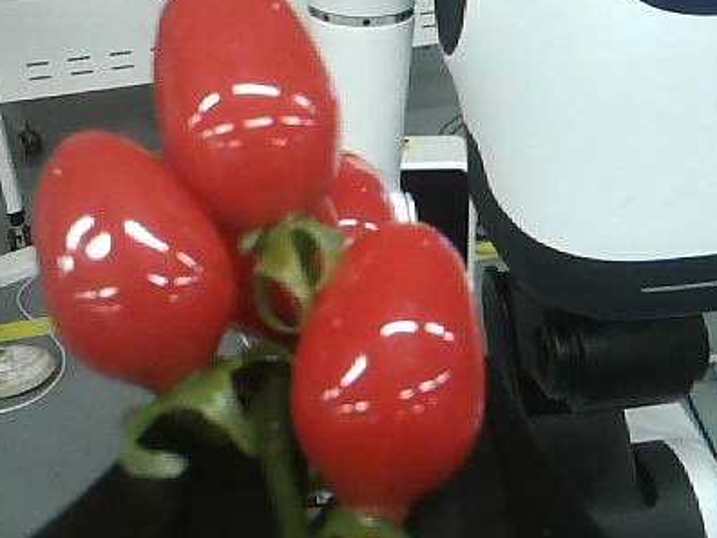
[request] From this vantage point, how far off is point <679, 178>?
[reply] Estimated at 0.628 m.
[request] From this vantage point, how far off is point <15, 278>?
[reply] Estimated at 2.124 m.
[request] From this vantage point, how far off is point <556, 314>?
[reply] Estimated at 0.847 m.
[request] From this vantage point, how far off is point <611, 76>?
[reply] Estimated at 0.585 m.
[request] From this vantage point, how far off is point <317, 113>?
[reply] Estimated at 0.092 m.
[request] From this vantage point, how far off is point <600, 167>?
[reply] Estimated at 0.626 m.
